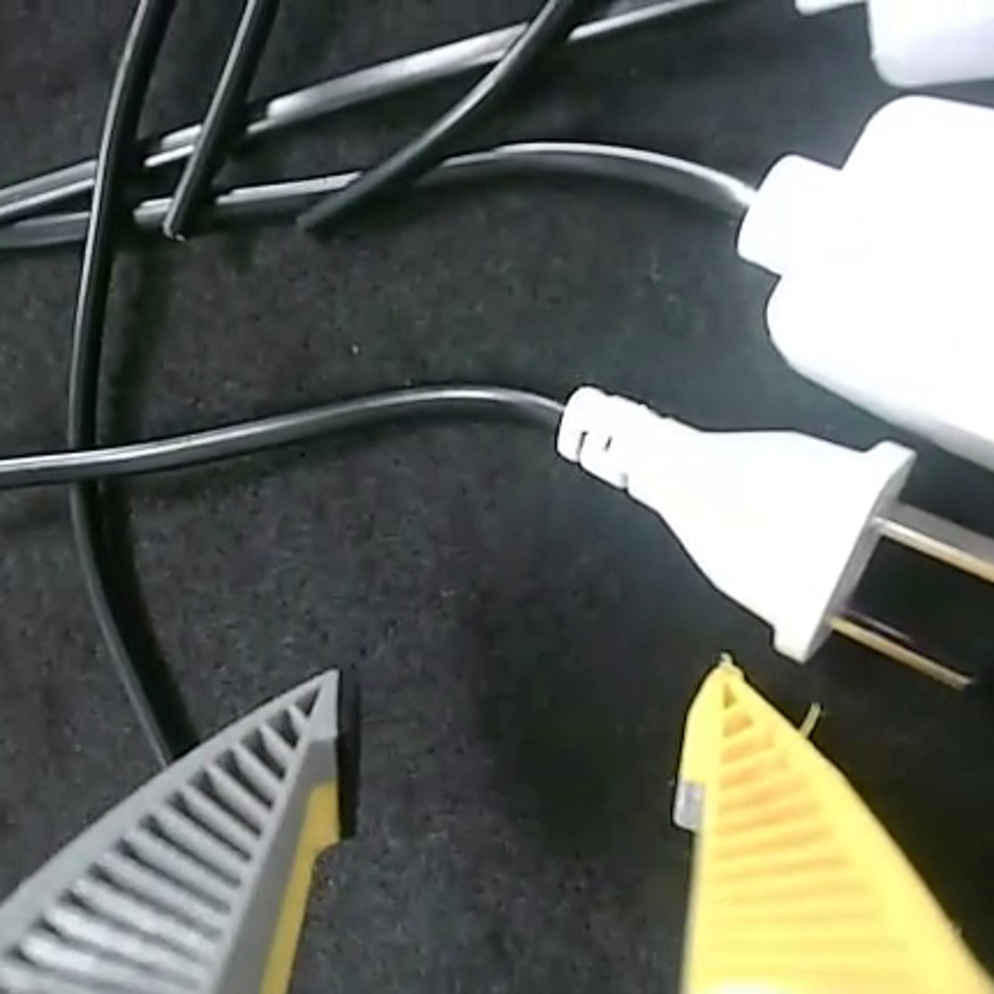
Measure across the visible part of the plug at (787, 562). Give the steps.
Actual size ≈ 2.2 cm
Edges: (774, 635), (810, 438)
Apparent size = √((810 - 774)² + (635 - 438)²) = 200 px
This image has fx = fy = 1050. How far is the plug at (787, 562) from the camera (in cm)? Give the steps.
Depth = focal length · actual size / apparent size = 1050 · 2.2 / 200 = 11.6 cm
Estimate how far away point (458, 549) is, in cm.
14.1
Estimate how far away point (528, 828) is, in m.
0.14
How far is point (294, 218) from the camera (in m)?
0.15
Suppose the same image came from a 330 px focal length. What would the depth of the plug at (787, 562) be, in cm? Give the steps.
Depth = focal length · actual size / apparent size = 330 · 2.2 / 200 = 3.6 cm
